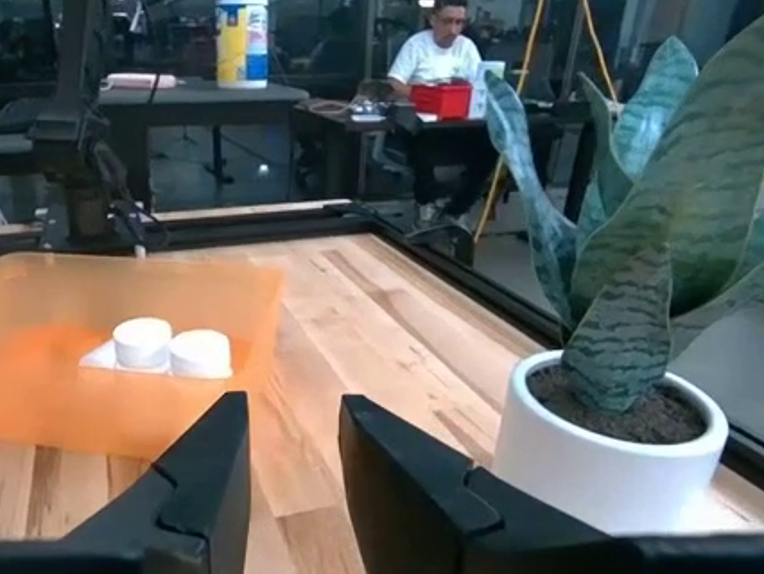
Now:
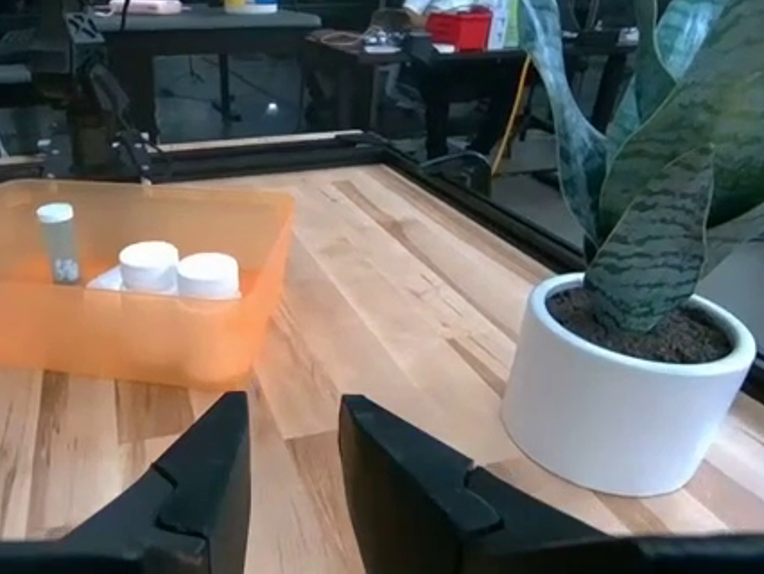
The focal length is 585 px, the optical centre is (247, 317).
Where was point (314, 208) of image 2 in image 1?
[304, 278]
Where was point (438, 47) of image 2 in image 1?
[421, 116]
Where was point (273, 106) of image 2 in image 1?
[264, 168]
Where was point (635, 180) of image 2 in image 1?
[603, 270]
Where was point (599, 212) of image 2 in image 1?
[572, 296]
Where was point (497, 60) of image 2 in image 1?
[478, 128]
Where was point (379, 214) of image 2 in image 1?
[367, 284]
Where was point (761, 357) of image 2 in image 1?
[740, 432]
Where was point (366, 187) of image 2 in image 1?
[354, 257]
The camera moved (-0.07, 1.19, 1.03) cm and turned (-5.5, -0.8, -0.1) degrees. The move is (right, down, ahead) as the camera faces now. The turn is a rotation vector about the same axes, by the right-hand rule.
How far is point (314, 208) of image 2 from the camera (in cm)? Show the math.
In image 1: (304, 278)
Lens distortion: small
Corrected for the turn = (304, 278) rotated by (5.5, 0.8, 0.1) degrees = (313, 221)
Parallax in y = 221 - 208 = 13 px
Pixels from centre = 221 - 317 = -96 px
Depth = (focal length * move down - pixels from centre * move ahead) / parallax = (585 * 1.19 - (-96) * 1.03) / 13 = (696.15 - (-98.88)) / 13 = 795.03 / 13 = 61.2 cm
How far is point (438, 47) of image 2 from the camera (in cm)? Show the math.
In image 1: (421, 116)
Lens distortion: small
Corrected for the turn = (421, 116) rotated by (5.5, 0.8, 0.1) degrees = (437, 50)
Parallax in y = 50 - 47 = 3 px, too small to triangulate
Depth by eye: about 241.6 cm
